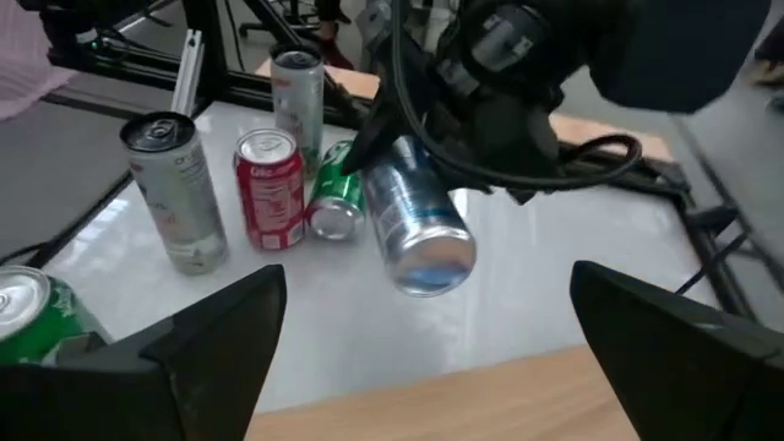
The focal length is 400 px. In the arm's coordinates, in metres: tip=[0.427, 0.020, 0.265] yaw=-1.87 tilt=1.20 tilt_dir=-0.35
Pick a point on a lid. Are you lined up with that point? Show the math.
Lid: at (22, 281)
Where the gripper would land if it went straight down: below the picture
Gap right in the picture ≈ -0.235 m
Gap up in the picture ≈ 0.097 m
Picture right, in the arm's axes = (cos(yaw), sin(yaw)) = (cos(-1.87), sin(-1.87)) = (-0.295, -0.956)
Picture up, in the arm's axes = (-sin(yaw), cos(yaw)) = (0.956, -0.295)
Move = gap right × picture right + gap up × picture up = -0.235 × (-0.295, -0.956) + 0.097 × (0.956, -0.295) = (0.162, 0.196) m
Goal = tip + move = (0.427, 0.020) + (0.162, 0.196) = (0.589, 0.216) m
Length of the move = √(0.162² + 0.196²) = 0.254 m
Lined up (within 0.02 m)? 0.254 ≥ 0.02, so no
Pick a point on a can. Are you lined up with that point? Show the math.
Can: at (159, 135)
Where the gripper would land if it went straight down: below the picture
Gap right in the picture ≈ -0.182 m
Gap up in the picture ≈ 0.210 m
Picture right, in the arm's axes = (cos(yaw), sin(yaw)) = (cos(-1.87), sin(-1.87)) = (-0.295, -0.956)
Picture up, in the arm's axes = (-sin(yaw), cos(yaw)) = (0.956, -0.295)
Move = gap right × picture right + gap up × picture up = -0.182 × (-0.295, -0.956) + 0.210 × (0.956, -0.295) = (0.254, 0.112) m
Goal = tip + move = (0.427, 0.020) + (0.254, 0.112) = (0.681, 0.132) m
Length of the move = √(0.254² + 0.112²) = 0.278 m
Lined up (within 0.02 m)? 0.278 ≥ 0.02, so no
